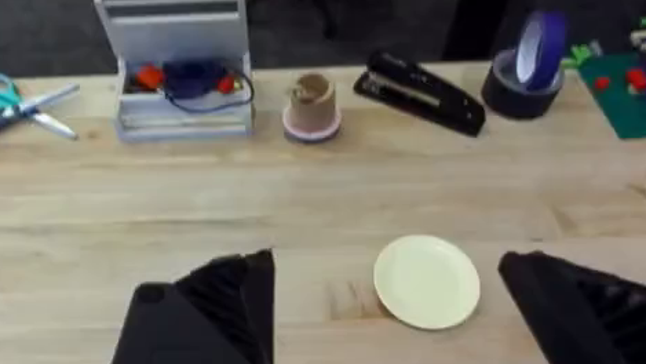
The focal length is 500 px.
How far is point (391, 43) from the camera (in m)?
2.03
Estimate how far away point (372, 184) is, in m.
0.64
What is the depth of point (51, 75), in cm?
204.7
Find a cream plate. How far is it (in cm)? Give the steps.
Location: (429, 283)
Edges: (373, 282), (480, 282)
Span in the image = 480 - 373 = 107 px
Real span ≈ 11.5 cm
Depth = focal length × real span / span in the image = 500 × 11.5 / 107 = 53.7 cm
